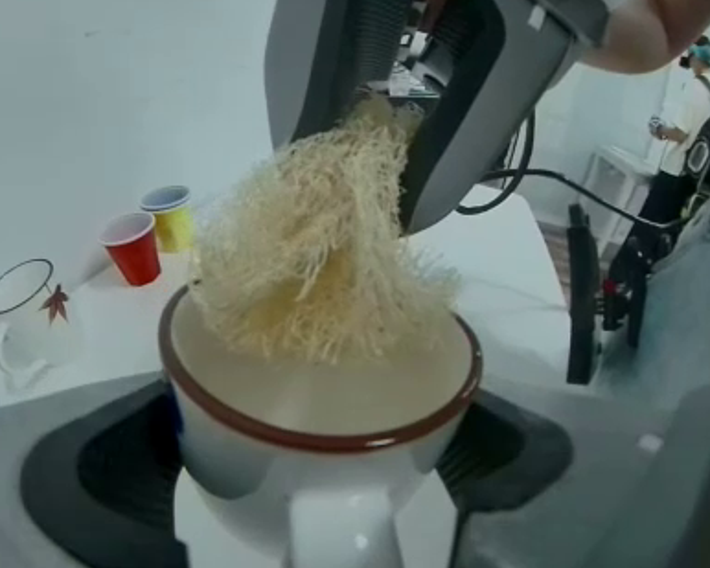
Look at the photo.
| the brown-rimmed white cup at (x=273, y=493) distance to camera | 7.4 centimetres |
